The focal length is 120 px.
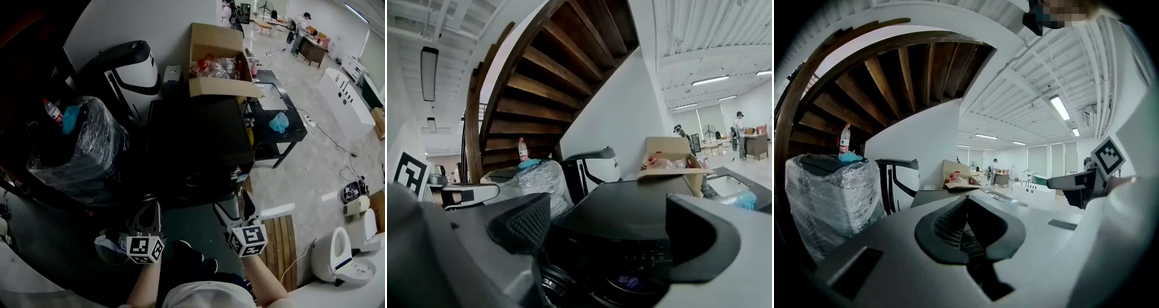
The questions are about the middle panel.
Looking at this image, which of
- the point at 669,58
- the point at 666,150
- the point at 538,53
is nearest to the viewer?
the point at 538,53

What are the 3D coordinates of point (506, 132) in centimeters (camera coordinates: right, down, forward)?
(-83.3, -21.6, 129.3)

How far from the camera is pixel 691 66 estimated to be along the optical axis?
1539 millimetres

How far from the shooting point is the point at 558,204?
89.1cm

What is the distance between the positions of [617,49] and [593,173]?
1637 millimetres

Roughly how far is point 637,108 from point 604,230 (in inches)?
61.53

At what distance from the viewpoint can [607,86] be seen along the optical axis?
1586 mm

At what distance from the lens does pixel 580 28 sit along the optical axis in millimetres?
758

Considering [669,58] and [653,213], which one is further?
[669,58]

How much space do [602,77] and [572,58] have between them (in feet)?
2.159

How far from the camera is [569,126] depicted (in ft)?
6.552

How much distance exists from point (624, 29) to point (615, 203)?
1.852 meters

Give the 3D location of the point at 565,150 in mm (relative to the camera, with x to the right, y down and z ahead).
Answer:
(-261, -63, 2219)

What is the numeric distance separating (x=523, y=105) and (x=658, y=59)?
6.923 ft

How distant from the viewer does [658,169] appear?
75.5 cm

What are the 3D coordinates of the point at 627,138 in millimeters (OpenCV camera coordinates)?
(672, -213, 1597)

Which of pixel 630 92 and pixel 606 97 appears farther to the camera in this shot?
pixel 606 97

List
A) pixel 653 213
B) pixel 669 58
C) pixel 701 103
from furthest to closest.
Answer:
1. pixel 701 103
2. pixel 669 58
3. pixel 653 213

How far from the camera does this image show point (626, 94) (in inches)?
58.33

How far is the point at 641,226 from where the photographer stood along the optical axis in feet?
1.072

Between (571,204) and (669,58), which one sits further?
(669,58)

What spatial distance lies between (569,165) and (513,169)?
69.7cm

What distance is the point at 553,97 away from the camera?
1.318 metres
